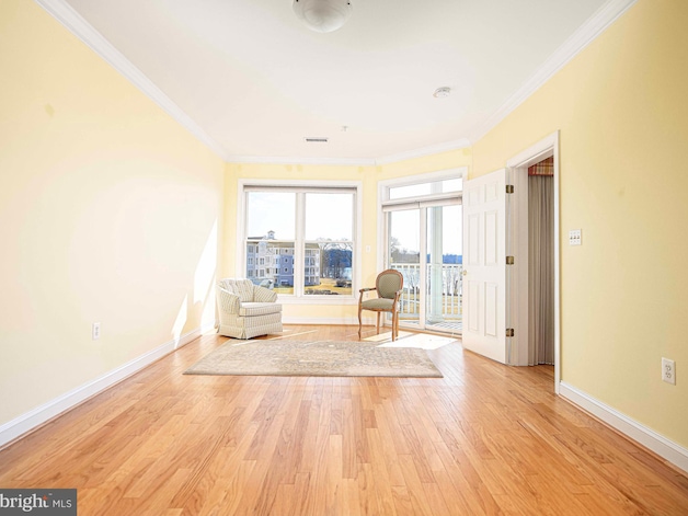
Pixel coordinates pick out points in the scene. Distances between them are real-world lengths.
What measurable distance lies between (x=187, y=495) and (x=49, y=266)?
1.75 m

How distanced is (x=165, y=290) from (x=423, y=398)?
2912mm

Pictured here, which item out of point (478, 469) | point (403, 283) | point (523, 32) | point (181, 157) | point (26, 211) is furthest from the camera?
point (403, 283)

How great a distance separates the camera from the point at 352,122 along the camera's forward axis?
4215 millimetres

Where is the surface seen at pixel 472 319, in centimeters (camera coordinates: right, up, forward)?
(156, -74, 419)

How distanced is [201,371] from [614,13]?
13.6 feet

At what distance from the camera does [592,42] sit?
2.47 m

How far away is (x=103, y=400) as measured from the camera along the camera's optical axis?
255 centimetres

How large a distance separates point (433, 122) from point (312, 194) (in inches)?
95.1

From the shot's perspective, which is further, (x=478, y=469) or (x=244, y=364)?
(x=244, y=364)

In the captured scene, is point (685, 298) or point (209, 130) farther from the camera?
point (209, 130)

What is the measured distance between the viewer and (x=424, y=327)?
5.32 meters

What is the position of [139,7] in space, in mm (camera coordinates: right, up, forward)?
(-1367, 1680, 2319)

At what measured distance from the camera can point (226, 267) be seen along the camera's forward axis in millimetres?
5723

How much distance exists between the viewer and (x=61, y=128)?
91.7 inches

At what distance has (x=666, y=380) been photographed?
1883 millimetres

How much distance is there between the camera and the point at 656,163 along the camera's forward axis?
196 cm

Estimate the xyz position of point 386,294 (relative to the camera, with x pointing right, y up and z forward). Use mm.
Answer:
(638, -546, 5226)

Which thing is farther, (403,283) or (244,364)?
(403,283)

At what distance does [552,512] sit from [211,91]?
4.05 metres

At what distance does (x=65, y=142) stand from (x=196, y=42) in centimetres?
121

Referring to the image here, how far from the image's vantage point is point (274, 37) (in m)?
2.62

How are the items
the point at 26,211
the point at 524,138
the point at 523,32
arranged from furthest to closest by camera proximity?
the point at 524,138, the point at 523,32, the point at 26,211
